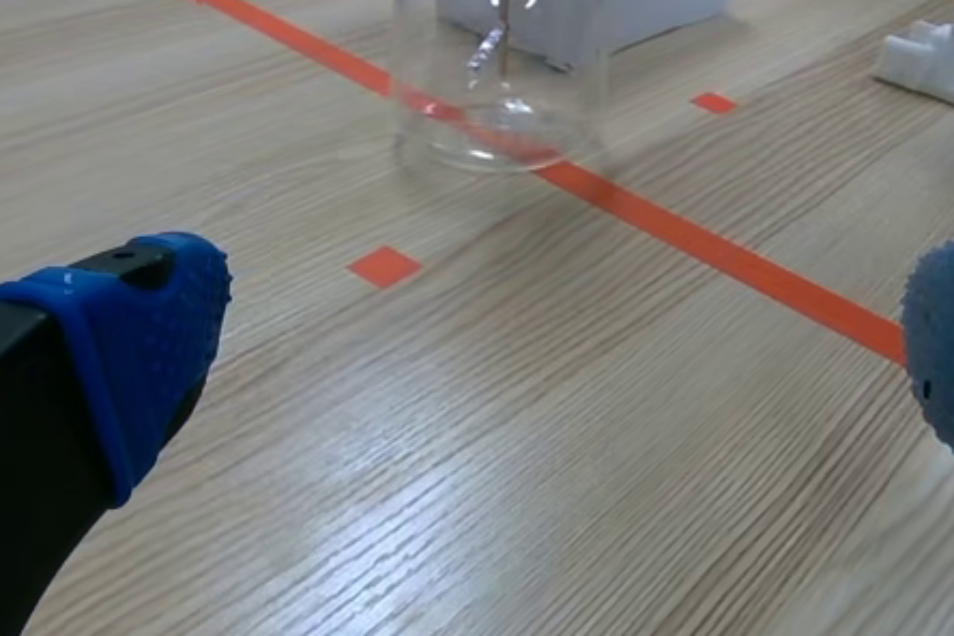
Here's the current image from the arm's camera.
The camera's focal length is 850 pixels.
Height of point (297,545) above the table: 0.0 inches
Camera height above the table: 7.2 inches
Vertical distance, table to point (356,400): 0.0 inches
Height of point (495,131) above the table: 0.9 inches
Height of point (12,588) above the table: 4.5 inches
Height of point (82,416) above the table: 4.7 inches
